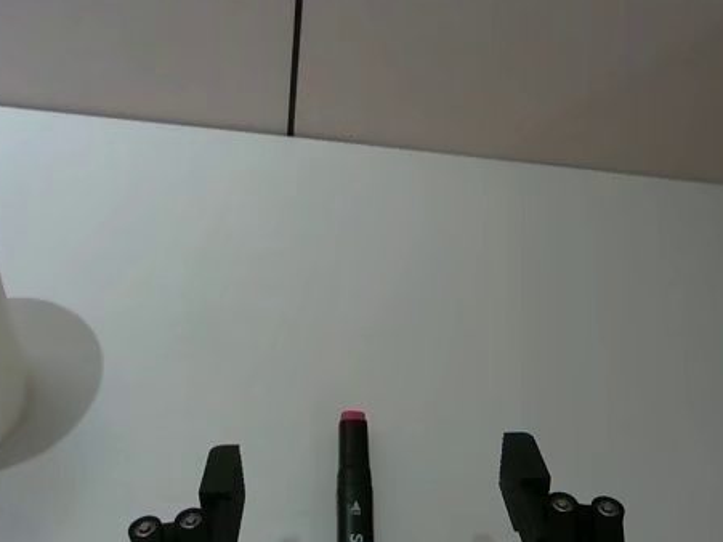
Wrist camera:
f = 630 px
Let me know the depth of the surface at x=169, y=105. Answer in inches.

16.6

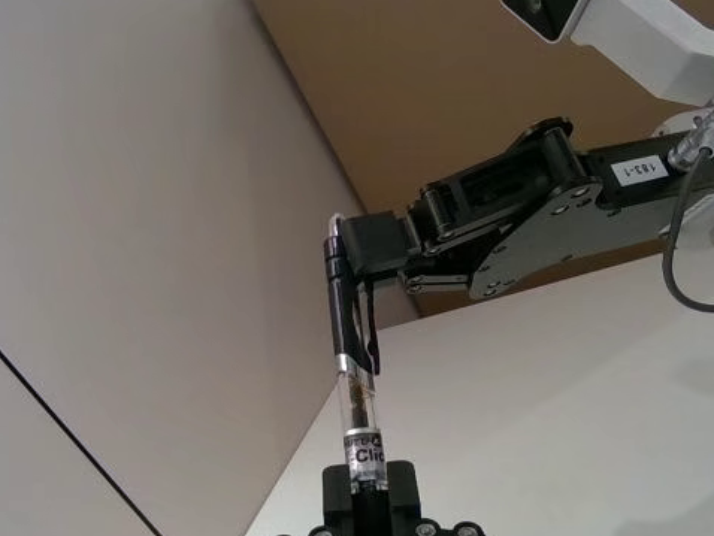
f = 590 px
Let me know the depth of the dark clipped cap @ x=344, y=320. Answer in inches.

7.3

